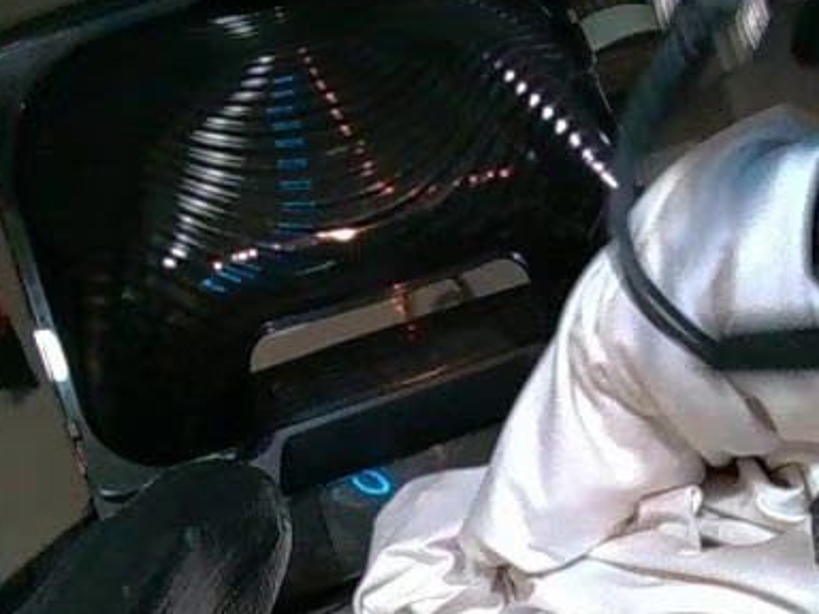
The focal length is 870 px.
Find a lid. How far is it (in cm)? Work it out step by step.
Position in the image: (250, 143)
Edge pixels: (29, 287), (604, 106)
Apparent span = √((604 − 29)² + (287 − 106)²) = 603 px
Physical span ≈ 45.7 cm
Distance = focal length × physical span ÷ apparent span = 870 × 45.7 ÷ 603 = 65.9 cm
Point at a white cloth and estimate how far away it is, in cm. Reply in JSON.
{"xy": [623, 566], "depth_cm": 26.3}
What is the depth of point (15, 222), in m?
0.648
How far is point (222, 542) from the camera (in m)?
0.083
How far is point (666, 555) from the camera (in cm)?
25.8
